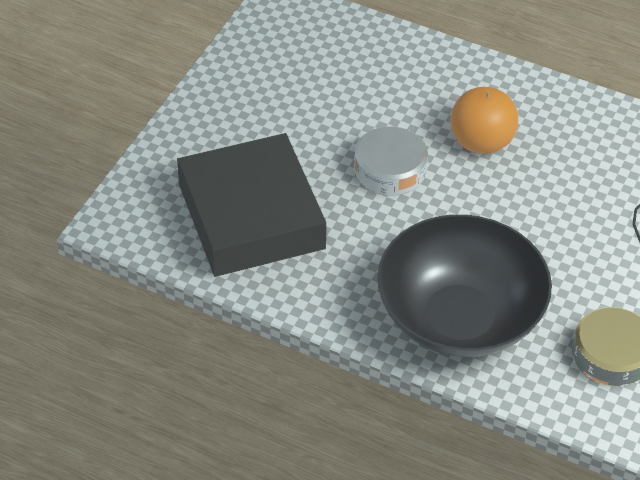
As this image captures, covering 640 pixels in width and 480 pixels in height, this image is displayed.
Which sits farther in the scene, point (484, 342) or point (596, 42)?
point (596, 42)

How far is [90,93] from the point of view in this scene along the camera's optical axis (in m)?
3.03

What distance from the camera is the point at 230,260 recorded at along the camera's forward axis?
1816 mm

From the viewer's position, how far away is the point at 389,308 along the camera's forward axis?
5.747 ft

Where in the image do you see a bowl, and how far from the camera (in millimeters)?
(464, 284), 1822 millimeters

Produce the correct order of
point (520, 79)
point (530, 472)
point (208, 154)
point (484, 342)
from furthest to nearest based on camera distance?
point (530, 472)
point (520, 79)
point (208, 154)
point (484, 342)

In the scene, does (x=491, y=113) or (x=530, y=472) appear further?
(x=530, y=472)

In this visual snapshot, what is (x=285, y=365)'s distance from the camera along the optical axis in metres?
2.64

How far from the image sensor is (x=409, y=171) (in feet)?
6.20

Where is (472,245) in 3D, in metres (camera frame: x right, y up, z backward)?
(0.169, -0.006, -1.827)

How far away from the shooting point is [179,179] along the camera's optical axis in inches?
74.92

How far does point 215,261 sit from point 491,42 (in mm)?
1448

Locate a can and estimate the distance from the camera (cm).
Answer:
(608, 346), 173.2 cm

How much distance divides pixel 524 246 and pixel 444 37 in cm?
39.6

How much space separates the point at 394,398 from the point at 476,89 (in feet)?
2.61

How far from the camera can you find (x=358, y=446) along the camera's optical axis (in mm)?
2539

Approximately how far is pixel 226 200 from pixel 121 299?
3.007ft

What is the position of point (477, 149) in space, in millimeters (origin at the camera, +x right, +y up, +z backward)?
(184, 106, -1925)

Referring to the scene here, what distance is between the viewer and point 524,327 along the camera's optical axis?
1755 mm
